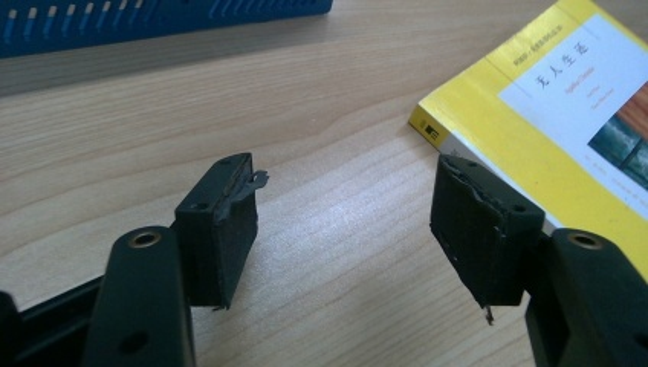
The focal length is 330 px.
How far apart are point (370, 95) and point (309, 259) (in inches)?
3.72

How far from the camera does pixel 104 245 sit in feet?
0.358

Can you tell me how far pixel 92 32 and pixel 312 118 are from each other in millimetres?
105

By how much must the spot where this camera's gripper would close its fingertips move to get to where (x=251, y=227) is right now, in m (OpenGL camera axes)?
(-0.031, -0.005, 0.017)

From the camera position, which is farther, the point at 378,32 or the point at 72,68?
the point at 378,32

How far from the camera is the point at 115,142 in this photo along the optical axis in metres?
0.129

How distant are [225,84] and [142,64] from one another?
38 mm

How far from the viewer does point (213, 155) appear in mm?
135

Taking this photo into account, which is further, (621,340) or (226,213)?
(226,213)

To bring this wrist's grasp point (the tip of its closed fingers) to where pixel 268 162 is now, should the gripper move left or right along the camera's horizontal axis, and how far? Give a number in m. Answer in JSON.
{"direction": "left", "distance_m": 0.033}

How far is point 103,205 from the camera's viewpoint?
0.116 m

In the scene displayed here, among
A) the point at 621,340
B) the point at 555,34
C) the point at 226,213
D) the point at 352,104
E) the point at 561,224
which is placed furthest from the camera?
the point at 555,34

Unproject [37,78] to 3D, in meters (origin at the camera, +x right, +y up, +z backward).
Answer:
(-0.119, 0.044, -0.137)

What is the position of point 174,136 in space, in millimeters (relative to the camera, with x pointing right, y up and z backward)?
(-61, 19, -136)

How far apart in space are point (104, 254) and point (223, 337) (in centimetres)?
4.8

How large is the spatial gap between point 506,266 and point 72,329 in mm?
87

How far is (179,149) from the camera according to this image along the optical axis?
0.438 ft

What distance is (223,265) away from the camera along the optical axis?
7.4cm

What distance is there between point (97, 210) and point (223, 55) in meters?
0.094

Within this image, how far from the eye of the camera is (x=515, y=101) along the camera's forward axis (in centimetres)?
16.6

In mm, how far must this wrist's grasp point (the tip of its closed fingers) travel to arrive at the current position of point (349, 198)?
25

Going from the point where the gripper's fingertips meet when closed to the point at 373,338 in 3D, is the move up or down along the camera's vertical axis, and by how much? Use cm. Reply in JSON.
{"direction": "down", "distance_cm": 4.5}

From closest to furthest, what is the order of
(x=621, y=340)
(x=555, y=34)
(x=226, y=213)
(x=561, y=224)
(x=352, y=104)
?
1. (x=621, y=340)
2. (x=226, y=213)
3. (x=561, y=224)
4. (x=352, y=104)
5. (x=555, y=34)

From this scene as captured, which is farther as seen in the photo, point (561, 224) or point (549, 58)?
point (549, 58)

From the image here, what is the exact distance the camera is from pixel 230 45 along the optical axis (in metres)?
0.171

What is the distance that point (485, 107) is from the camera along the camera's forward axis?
16.1 centimetres

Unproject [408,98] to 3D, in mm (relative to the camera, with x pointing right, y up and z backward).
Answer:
(46, 46, -178)
